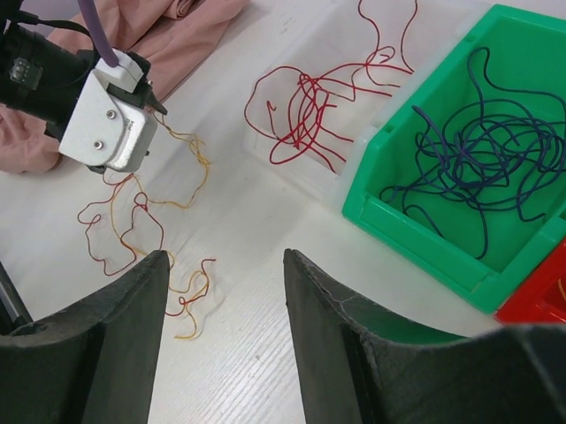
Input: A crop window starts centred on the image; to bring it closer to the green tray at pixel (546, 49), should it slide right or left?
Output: right
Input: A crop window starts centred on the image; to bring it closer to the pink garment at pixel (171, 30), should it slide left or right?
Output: left
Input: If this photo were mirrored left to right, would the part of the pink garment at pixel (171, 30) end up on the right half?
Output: yes
